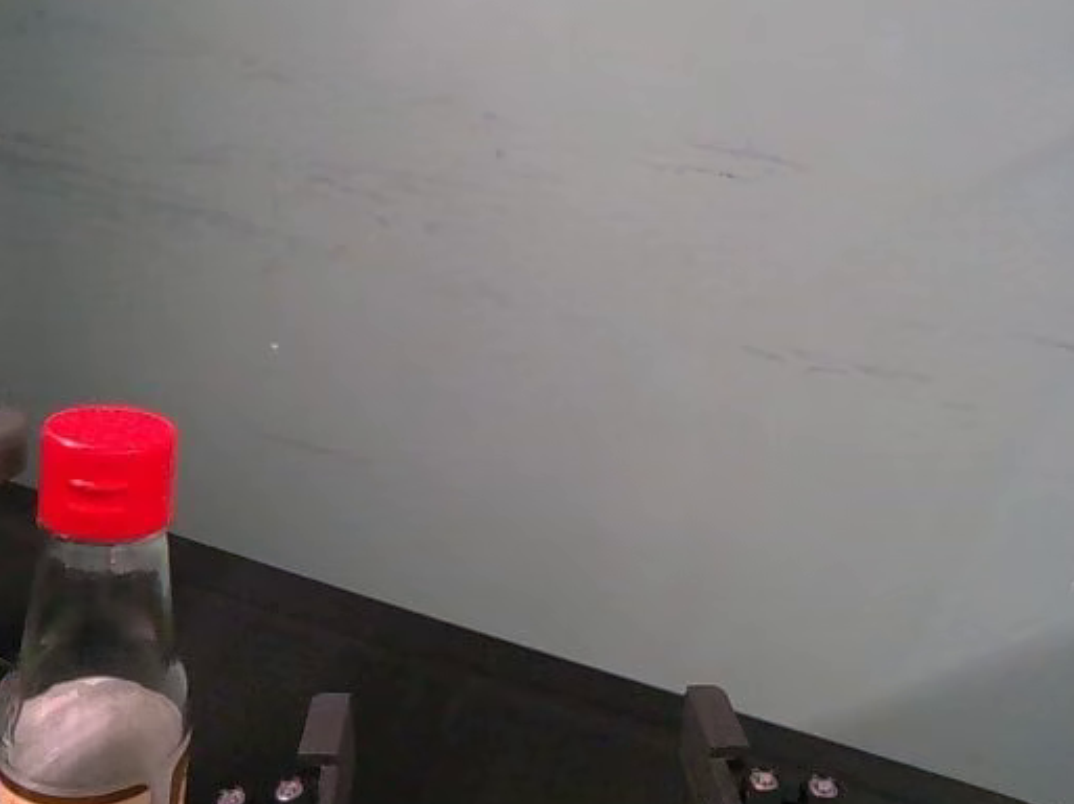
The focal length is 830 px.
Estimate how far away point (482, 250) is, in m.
0.717
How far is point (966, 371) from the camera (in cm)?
64.5
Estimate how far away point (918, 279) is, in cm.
63.7
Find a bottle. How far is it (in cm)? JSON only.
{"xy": [88, 727], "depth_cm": 19.2}
